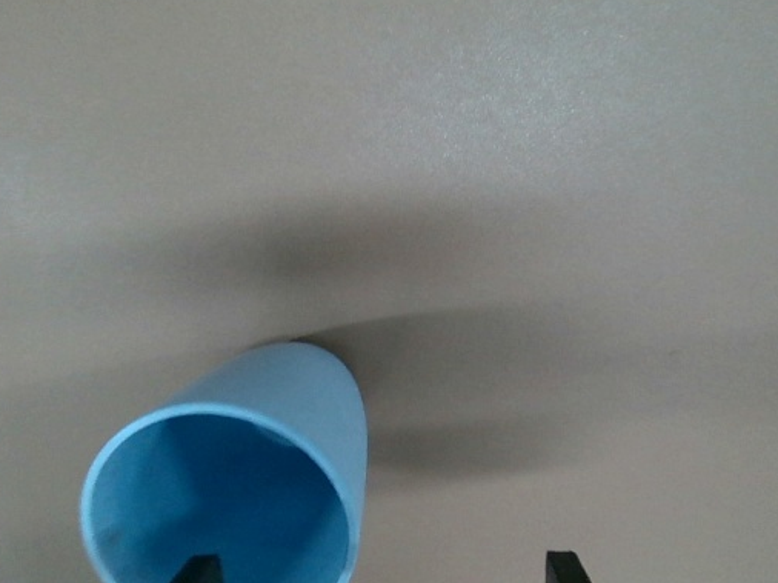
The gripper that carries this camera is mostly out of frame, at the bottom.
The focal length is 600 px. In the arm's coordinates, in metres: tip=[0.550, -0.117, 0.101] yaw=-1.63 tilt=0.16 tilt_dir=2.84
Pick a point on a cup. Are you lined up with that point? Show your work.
Cup: at (237, 505)
Going straight down, the gripper lands at: (405, 421)
Error right in the picture ≈ -0.066 m
Error up in the picture ≈ -0.021 m
Picture right, in the arm's axes = (cos(yaw), sin(yaw)) = (cos(-1.63), sin(-1.63)) = (-0.059, -0.998)
Picture up, in the arm's axes = (-sin(yaw), cos(yaw)) = (0.998, -0.059)
Move = error right × picture right + error up × picture up = -0.066 × (-0.059, -0.998) + (-0.021) × (0.998, -0.059) = (-0.017, 0.067) m
Target = tip + move = (0.550, -0.117) + (-0.017, 0.067) = (0.533, -0.050) m
Length of the move = √((-0.017)² + 0.067²) = 0.069 m
Lined up (within 0.02 m)? 0.069 ≥ 0.02, so no
